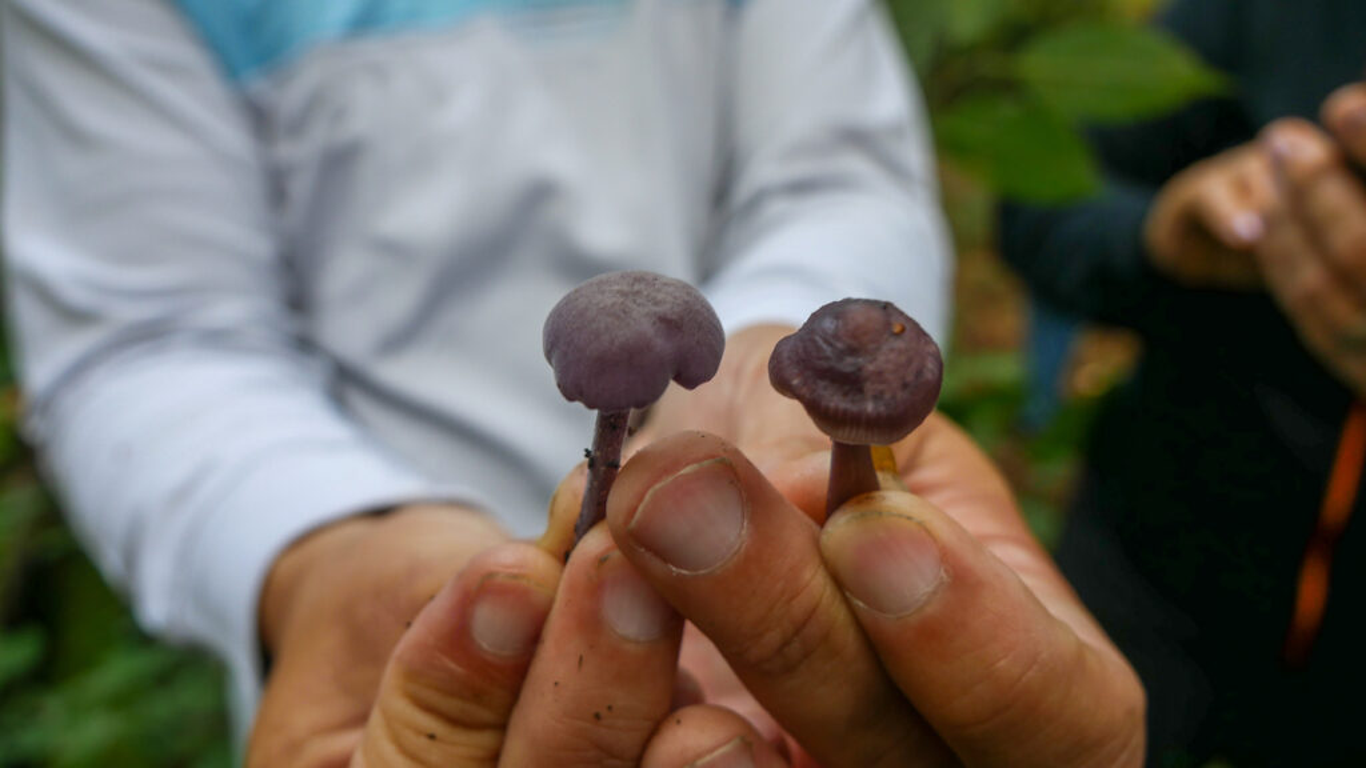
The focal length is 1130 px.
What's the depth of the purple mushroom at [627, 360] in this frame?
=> ~13.1 centimeters.
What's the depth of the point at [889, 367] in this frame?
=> ~13.0 centimeters.
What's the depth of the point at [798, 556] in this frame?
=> ~14.2 centimeters.
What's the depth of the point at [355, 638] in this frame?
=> ~18.0 centimeters.
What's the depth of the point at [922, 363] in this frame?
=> ~13.0 centimeters.
